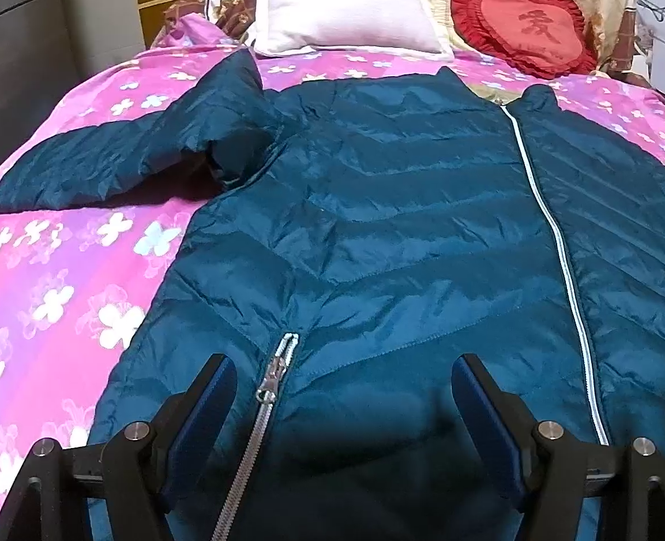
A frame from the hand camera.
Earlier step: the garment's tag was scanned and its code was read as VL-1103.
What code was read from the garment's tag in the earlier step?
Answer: VL-1103
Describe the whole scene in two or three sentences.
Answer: A dark teal quilted jacket with silvery zips is spread out on a pink bed cover printed with pale flowers. Behind it are a pale pillow and a red cushion with a ruffled edge. Two black gripper parts reach in from the bottom of the view.
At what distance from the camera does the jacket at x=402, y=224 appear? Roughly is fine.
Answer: 23 cm
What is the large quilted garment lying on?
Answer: A pink floral bedspread
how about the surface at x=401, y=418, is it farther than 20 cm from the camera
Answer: no
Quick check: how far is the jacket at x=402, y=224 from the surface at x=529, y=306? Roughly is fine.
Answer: 10 cm
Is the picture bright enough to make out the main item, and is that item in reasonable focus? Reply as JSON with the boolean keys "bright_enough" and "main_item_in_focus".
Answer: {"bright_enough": true, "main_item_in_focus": true}
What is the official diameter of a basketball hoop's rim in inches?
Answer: 18 inches
